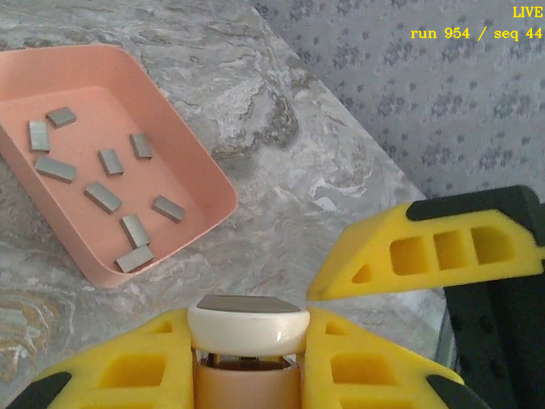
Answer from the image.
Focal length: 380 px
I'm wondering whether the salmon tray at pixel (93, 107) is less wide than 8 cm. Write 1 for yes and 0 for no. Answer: 0
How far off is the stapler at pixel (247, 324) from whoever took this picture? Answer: 7.2 cm
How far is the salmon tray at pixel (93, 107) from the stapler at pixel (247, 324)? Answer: 30.6 cm
